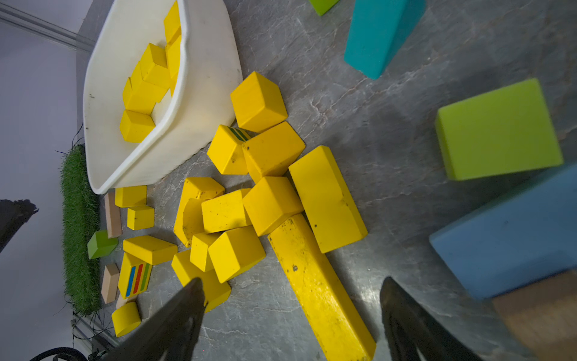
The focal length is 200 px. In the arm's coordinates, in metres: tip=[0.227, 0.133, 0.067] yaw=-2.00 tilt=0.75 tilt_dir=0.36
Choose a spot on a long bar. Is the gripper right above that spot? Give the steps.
Long bar: at (319, 293)
Spot straight below the gripper: (336, 255)
Gap right in the picture ≈ -0.006 m
Gap up in the picture ≈ -0.020 m
Picture right, in the arm's axes = (cos(yaw), sin(yaw)) = (cos(-2.00), sin(-2.00)) = (-0.416, -0.909)
Picture up, in the arm's axes = (-sin(yaw), cos(yaw)) = (0.909, -0.416)
Move = gap right × picture right + gap up × picture up = -0.006 × (-0.416, -0.909) + (-0.020) × (0.909, -0.416) = (-0.016, 0.014) m
Goal = tip + move = (0.227, 0.133) + (-0.016, 0.014) = (0.211, 0.147) m
Distance to move = √((-0.016)² + 0.014²) = 0.021 m
Lined up (within 0.02 m)? 0.021 ≥ 0.02, so no
